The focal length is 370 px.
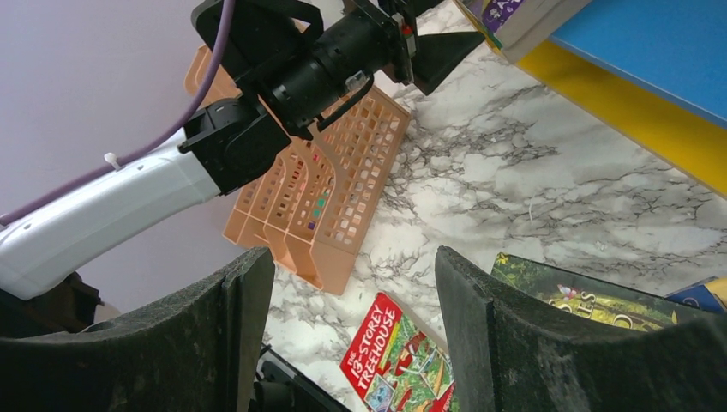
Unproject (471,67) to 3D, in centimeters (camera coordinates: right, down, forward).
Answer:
(16.2, -21.5, 56.5)

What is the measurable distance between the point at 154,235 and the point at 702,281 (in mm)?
785

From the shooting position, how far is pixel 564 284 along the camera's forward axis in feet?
0.914

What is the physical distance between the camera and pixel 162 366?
69 mm

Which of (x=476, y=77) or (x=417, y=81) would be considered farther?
(x=476, y=77)

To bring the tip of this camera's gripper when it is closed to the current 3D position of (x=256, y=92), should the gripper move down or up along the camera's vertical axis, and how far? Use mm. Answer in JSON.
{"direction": "up", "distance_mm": 113}

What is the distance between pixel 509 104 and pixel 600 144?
0.136 metres

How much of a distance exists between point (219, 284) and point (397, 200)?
1.596 feet

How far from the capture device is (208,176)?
0.306 meters

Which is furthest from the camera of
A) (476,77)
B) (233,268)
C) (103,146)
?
(103,146)

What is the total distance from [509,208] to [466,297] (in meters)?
0.369

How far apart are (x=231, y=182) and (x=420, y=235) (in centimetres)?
28.8

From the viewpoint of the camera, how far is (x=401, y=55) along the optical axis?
31.9 cm

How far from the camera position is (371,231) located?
59.5 centimetres

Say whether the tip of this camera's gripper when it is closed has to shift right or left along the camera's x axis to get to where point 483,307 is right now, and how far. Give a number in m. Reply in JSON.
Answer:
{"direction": "right", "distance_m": 0.033}

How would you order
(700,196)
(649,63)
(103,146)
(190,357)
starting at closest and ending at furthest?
(190,357) < (649,63) < (700,196) < (103,146)

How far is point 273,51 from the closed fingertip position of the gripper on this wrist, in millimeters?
210

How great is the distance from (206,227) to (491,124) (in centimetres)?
58.2

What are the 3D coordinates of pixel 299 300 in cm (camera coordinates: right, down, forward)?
(-11.8, 16.5, 66.4)

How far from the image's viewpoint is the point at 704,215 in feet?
1.023

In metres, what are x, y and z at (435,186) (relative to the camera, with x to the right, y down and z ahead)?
(0.101, -0.031, 0.532)

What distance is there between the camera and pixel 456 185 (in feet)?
1.666

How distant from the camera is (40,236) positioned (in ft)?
0.935

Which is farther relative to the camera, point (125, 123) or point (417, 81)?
point (125, 123)

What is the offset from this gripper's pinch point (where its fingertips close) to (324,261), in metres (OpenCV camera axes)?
(-0.056, 0.060, 0.407)

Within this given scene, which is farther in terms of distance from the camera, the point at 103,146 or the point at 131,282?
the point at 131,282

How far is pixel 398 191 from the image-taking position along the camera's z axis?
58.4cm
